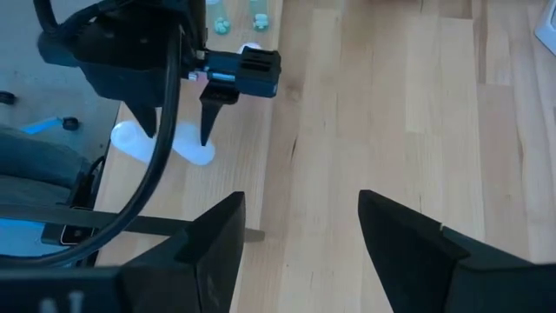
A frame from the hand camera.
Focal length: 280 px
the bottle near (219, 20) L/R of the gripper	left
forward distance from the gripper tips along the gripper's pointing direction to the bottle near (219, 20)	31 centimeters
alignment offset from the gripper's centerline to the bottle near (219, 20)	left by 9 centimeters; up by 9 centimeters
